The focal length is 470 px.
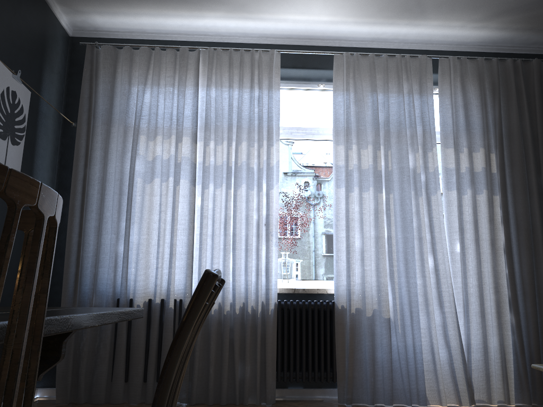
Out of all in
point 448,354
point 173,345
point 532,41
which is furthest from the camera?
point 532,41

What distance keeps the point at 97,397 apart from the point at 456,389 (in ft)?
8.47

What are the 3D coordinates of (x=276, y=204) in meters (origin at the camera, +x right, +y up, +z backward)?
(0.04, 0.05, -3.68)

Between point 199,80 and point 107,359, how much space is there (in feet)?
7.45

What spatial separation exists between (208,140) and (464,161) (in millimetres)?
2054

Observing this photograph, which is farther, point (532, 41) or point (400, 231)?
point (532, 41)

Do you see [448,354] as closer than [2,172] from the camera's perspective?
No

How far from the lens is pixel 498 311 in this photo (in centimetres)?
359

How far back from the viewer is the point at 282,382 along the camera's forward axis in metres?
3.60

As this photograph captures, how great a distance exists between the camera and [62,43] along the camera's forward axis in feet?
12.8

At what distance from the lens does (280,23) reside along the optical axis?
3.90 m

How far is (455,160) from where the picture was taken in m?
3.81

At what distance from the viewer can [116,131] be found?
375 cm

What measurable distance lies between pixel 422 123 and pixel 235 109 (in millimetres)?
1526

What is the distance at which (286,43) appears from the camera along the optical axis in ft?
13.5

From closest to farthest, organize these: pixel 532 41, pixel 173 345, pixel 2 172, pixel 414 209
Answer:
pixel 2 172
pixel 173 345
pixel 414 209
pixel 532 41

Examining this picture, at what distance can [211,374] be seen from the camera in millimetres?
3380

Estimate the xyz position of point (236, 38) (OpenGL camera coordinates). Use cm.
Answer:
(-30, 150, -409)

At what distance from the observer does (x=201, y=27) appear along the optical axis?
3973 mm

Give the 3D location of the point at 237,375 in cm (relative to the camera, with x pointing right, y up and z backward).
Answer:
(-24, -119, -339)

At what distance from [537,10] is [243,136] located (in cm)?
250

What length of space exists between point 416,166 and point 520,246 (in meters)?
1.03

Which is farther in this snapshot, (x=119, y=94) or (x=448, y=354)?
(x=119, y=94)
